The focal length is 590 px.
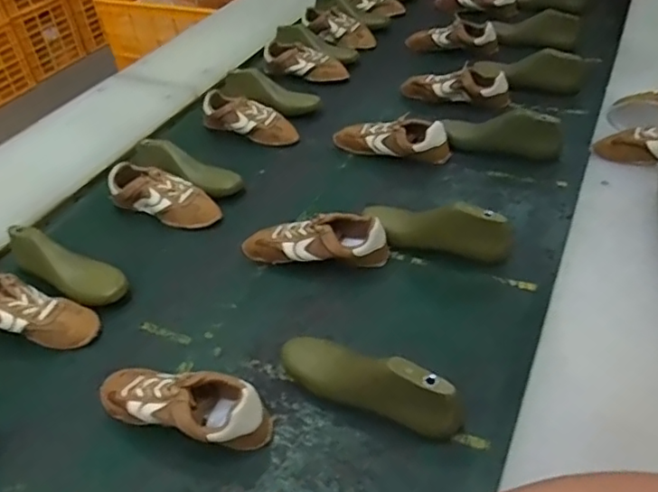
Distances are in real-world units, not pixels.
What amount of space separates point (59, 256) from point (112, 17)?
149.4cm

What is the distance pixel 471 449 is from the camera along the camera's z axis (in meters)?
0.672

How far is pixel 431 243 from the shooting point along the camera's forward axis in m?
0.918

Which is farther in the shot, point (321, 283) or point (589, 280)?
point (321, 283)

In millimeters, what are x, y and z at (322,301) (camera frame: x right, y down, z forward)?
(-10, 80, 837)

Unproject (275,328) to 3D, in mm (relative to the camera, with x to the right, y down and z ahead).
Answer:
(-75, 115, 816)

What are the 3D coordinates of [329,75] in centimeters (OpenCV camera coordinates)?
(0.1, -41.5, 141.9)

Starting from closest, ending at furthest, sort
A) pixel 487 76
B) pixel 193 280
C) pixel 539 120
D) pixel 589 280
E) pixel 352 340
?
pixel 589 280 → pixel 352 340 → pixel 193 280 → pixel 539 120 → pixel 487 76

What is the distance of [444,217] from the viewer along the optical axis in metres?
0.893

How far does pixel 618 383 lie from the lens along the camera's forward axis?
661 mm

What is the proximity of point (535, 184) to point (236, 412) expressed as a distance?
68.7 centimetres

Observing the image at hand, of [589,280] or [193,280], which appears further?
[193,280]

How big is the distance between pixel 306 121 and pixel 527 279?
0.602 metres

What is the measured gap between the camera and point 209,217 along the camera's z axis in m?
0.988

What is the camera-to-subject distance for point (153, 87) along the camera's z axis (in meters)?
1.392

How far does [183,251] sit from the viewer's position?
979 mm

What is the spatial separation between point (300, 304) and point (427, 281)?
0.194m

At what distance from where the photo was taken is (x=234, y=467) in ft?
2.178

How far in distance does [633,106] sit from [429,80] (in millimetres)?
425

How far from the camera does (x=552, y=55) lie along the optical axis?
1.252 metres

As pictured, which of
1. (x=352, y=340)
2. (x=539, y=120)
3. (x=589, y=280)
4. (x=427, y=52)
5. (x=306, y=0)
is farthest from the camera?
(x=306, y=0)

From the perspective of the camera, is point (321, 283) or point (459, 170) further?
point (459, 170)

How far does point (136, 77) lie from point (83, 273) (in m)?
0.713
